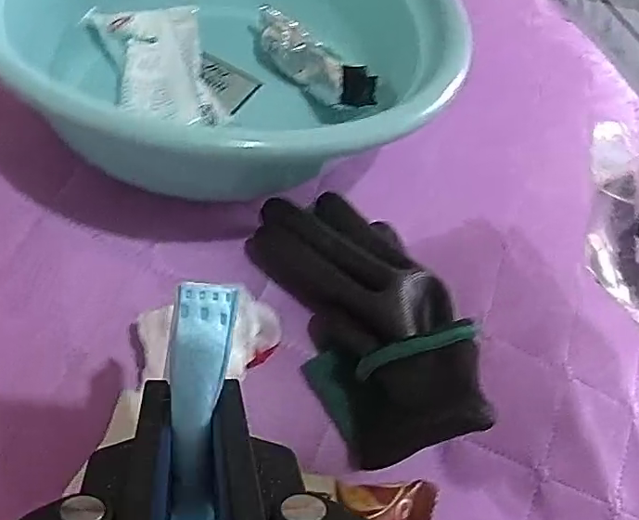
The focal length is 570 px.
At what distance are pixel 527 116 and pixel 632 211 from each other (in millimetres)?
233

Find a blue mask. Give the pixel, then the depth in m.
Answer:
[196,352], 0.107 m

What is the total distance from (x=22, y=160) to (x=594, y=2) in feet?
3.92

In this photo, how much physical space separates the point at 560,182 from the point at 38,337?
0.35m

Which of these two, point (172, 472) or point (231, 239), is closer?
point (172, 472)

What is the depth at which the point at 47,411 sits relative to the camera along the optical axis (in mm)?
224

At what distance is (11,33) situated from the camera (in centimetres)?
24.3

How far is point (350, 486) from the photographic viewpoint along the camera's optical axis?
0.24m

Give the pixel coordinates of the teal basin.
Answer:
[215,158]

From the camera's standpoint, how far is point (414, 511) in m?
0.24

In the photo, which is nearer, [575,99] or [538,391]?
[538,391]

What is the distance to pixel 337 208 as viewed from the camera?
11.86 inches

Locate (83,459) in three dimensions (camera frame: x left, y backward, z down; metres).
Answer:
(0.098, -0.219, 0.087)

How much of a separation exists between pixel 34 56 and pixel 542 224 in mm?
327

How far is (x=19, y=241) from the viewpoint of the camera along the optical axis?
257 millimetres

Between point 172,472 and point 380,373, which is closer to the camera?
point 172,472

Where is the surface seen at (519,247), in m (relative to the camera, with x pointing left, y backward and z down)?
(-0.127, -0.343, -0.007)

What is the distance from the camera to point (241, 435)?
0.329ft

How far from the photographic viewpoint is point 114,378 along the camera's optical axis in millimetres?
241
